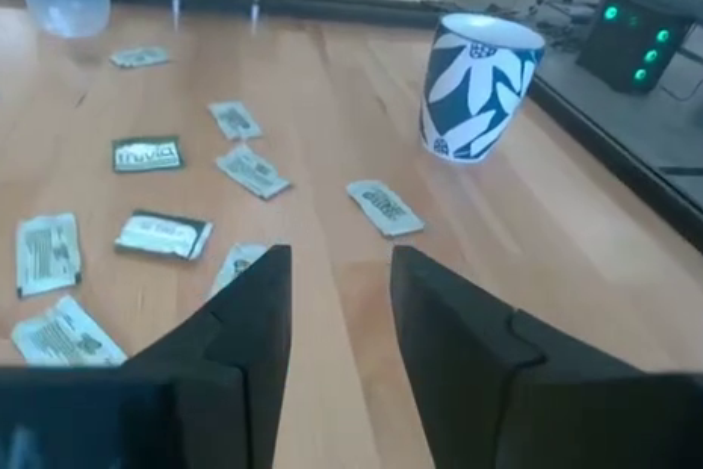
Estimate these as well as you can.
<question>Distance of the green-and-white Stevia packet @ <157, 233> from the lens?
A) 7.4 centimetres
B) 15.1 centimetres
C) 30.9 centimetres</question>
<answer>C) 30.9 centimetres</answer>
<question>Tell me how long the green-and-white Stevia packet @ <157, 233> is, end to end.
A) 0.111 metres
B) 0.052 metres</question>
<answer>B) 0.052 metres</answer>
